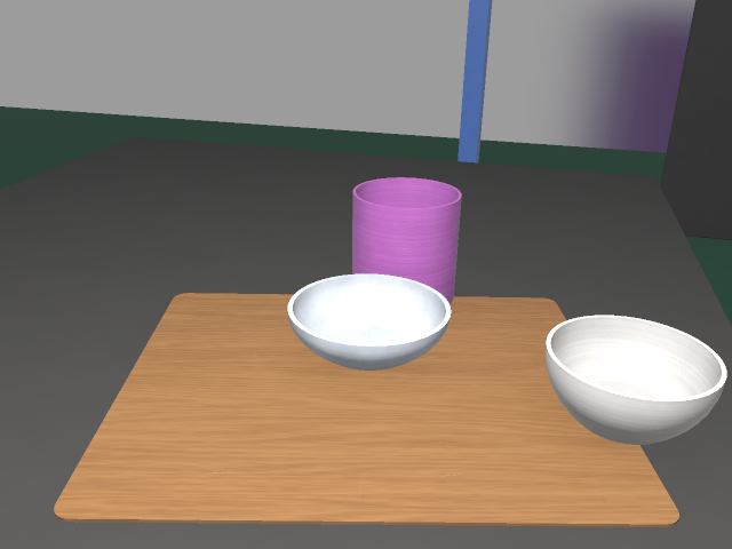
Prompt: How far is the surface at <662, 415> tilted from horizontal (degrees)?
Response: 81

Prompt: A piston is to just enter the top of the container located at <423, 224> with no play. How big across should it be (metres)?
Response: 0.10

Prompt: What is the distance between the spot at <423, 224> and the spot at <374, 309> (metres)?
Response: 0.09

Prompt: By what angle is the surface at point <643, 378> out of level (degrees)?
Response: 51

